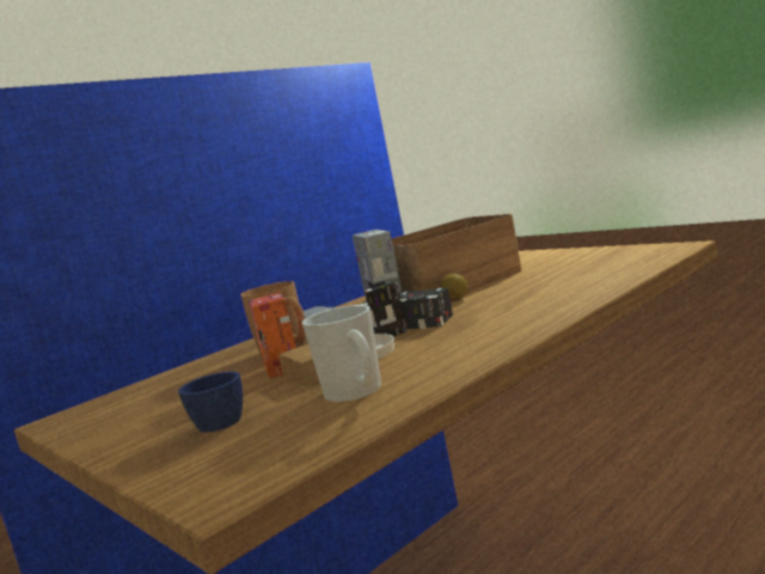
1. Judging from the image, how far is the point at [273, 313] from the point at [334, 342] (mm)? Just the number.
169
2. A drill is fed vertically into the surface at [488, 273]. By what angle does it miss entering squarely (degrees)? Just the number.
90
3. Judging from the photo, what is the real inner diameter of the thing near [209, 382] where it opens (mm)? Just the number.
55
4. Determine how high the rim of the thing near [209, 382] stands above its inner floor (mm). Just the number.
43
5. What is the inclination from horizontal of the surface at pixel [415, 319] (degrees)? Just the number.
90
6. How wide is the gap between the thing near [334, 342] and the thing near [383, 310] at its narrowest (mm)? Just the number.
139
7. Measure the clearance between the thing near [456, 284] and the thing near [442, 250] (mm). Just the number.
7
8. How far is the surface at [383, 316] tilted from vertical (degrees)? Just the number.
0
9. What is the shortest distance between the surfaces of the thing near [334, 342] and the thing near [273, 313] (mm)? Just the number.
100
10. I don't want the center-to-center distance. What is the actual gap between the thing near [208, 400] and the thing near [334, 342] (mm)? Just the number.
77
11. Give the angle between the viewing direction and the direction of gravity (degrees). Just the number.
80
